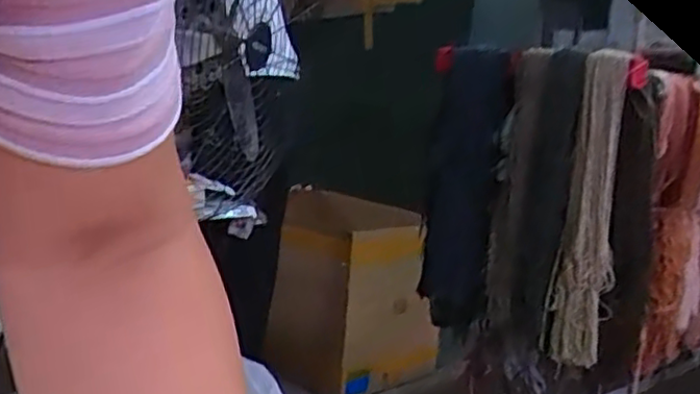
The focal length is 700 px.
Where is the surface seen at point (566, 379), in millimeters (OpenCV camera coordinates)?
(412, 349, 1343)

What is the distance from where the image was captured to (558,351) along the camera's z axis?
118.6 centimetres

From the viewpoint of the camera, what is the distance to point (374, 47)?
7.815 feet

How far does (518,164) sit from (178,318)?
1.056 metres

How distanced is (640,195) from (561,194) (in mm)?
128

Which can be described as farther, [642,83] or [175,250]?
[642,83]

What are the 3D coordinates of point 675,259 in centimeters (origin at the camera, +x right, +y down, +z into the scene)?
(58.1, 11.1, 125.6)

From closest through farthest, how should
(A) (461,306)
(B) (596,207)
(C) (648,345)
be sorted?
1. (B) (596,207)
2. (C) (648,345)
3. (A) (461,306)

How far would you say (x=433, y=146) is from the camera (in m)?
1.530

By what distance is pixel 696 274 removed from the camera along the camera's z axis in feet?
4.141

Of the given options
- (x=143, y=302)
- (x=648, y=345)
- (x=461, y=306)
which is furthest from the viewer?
(x=461, y=306)

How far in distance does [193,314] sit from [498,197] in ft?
3.523

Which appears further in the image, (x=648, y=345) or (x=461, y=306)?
(x=461, y=306)

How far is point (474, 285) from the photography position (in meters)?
1.395

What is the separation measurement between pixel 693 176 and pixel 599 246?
1.120 feet

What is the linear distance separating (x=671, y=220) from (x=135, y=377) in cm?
122.2

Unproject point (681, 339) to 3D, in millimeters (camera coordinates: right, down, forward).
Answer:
(600, 257, 1274)

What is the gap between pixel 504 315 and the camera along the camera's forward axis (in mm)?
1330

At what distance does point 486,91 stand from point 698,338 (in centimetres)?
58.3

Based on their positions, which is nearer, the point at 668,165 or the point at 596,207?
the point at 596,207

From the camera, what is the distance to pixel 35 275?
308 mm

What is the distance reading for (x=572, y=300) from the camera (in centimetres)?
117.6

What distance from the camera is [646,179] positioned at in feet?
3.933
